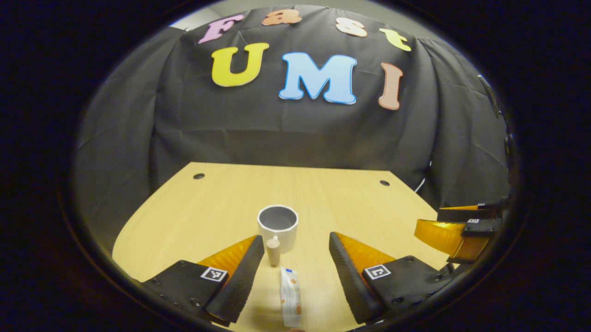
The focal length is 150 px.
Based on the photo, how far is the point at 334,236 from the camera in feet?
0.393

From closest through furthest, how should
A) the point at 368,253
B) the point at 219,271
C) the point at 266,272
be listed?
the point at 219,271, the point at 368,253, the point at 266,272

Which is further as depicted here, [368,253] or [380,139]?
[380,139]

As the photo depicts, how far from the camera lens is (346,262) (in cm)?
7.7

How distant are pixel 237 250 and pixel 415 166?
88.0 cm

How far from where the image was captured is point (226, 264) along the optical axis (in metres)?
0.072

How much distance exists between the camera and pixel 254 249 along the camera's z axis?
100mm

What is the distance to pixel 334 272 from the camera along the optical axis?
0.226 m

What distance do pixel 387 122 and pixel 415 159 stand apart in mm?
276

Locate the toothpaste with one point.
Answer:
[290, 297]

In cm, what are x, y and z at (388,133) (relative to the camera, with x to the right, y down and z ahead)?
(49.4, -21.5, 65.1)

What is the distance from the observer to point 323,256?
268 mm

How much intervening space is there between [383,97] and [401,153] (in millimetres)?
349

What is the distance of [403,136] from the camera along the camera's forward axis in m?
0.602

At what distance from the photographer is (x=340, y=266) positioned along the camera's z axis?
0.085m

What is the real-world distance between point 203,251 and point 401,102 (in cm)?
100.9

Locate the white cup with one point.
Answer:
[277, 226]

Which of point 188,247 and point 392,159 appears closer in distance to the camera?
point 188,247

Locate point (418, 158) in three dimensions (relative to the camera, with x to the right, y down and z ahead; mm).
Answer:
(661, -66, 587)
